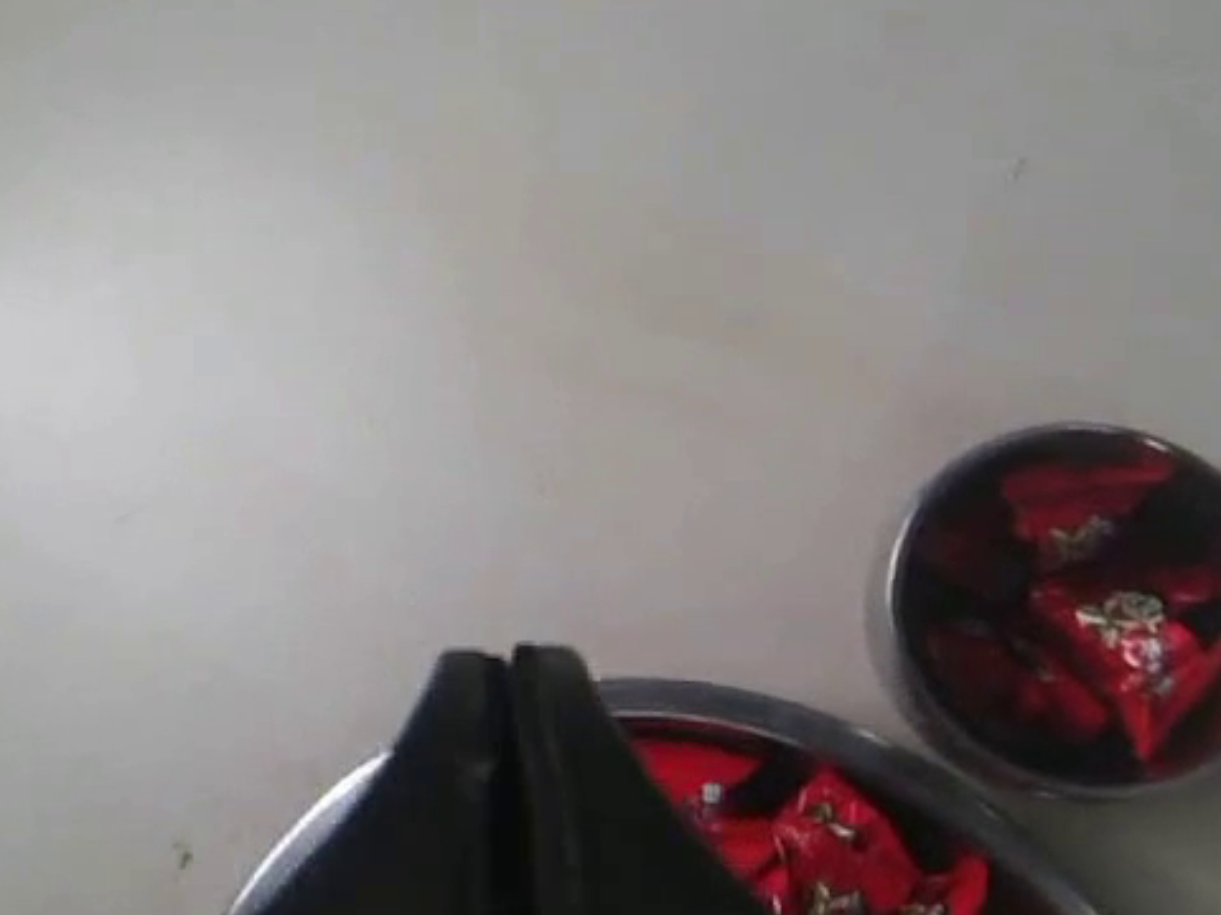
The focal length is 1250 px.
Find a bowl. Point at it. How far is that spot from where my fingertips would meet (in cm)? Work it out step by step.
Where the fingertips would meet: pixel (509, 736), depth ≈ 12.0 cm
Bowl: pixel (1087, 608), depth ≈ 24.9 cm
Forward = object depth - fingertip depth = 24.9 - 12.0 = 12.9 cm
Right of the fingertips ≈ 11.3 cm
Down from the fingertips ≈ 0.9 cm
Straight-line distance = sqrt(forward^2 + right^2 + down^2) = sqrt(12.9^2 + 11.3^2 + 0.9^2) = 17.2 cm
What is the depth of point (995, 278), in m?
0.314
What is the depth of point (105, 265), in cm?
39.0
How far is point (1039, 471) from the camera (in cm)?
23.7
